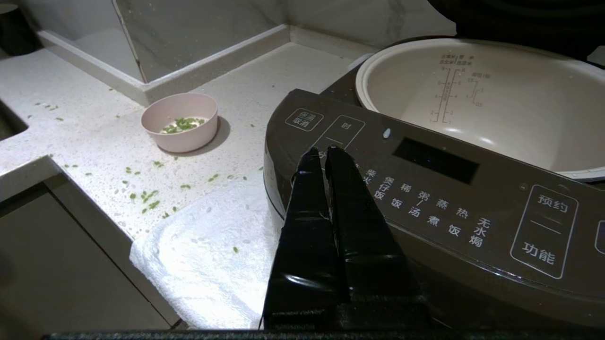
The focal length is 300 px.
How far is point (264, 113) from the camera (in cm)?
56.2
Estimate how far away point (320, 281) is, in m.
0.074
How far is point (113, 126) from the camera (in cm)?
53.6
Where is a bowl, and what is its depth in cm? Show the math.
Pixel: (183, 105)
Opposite edges: (141, 122), (217, 122)
Apparent span = 217 - 141 = 76 px
Physical span ≈ 12.3 cm
Depth = focal length * physical span / apparent span = 300 * 12.3 / 76 = 48.6 cm
